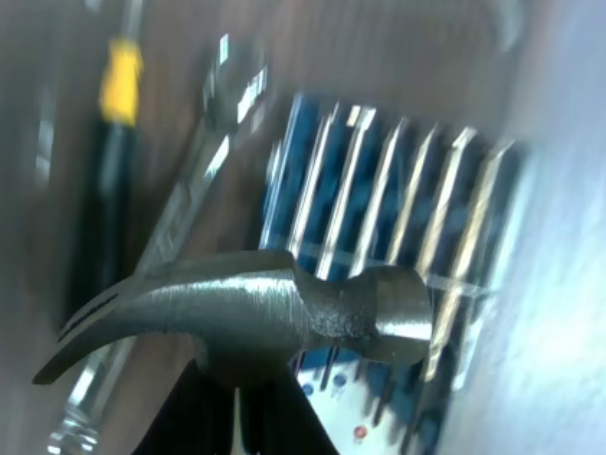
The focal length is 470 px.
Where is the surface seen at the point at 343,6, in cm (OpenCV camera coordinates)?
(1.3, -7.2, 15.4)

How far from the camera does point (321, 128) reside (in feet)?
0.511

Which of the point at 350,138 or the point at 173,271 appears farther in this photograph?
the point at 350,138

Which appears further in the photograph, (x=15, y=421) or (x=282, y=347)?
(x=15, y=421)

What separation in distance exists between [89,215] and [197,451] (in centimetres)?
12.5

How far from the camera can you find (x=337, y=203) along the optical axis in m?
0.155

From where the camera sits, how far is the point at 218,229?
0.532 feet

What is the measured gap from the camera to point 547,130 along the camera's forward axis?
0.508 feet

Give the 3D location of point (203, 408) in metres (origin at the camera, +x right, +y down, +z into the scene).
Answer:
(-0.016, 0.028, 0.072)

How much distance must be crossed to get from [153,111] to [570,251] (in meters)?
0.144

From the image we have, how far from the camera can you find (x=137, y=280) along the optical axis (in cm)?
8.2

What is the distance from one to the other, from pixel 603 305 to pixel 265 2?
5.73 inches

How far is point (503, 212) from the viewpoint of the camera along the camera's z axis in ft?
0.513

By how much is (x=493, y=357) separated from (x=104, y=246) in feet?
0.455

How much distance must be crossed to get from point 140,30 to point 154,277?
0.114 m

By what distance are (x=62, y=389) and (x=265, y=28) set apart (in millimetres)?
152

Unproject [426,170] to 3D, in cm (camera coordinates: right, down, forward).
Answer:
(3.9, -1.8, 15.5)

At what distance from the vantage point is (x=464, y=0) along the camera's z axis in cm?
15.2

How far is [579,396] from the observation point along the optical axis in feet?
0.528

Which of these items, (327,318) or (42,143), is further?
(42,143)

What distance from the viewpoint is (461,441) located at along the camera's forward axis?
0.539ft
